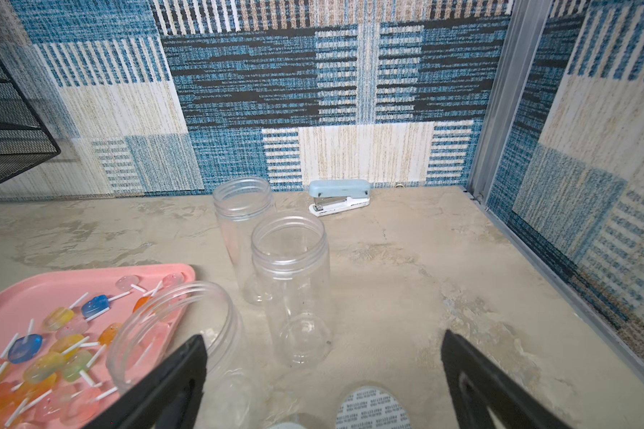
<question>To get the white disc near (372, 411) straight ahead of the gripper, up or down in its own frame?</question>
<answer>down</answer>
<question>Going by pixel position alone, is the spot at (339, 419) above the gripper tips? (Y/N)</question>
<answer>N</answer>
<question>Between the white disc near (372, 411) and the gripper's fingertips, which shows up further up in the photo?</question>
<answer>the gripper's fingertips</answer>
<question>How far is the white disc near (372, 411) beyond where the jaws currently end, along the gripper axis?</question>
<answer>~3.5 cm</answer>
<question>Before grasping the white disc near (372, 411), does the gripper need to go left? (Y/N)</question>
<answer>N</answer>
